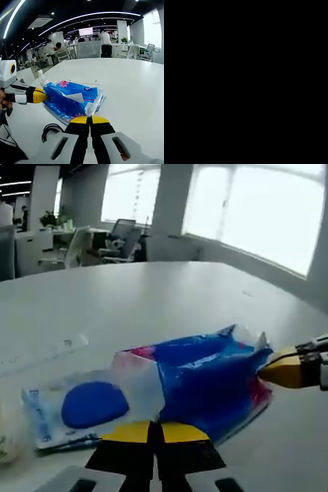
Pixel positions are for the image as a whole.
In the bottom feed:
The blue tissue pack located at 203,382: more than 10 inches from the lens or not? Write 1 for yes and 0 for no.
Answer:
0
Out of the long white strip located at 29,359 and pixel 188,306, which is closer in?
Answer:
the long white strip located at 29,359
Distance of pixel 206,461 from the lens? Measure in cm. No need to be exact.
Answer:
about 6 centimetres
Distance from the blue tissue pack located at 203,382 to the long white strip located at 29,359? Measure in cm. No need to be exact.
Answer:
about 37 centimetres
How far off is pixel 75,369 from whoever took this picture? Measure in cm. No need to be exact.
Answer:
about 34 centimetres
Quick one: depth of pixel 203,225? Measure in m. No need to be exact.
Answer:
about 2.47 metres
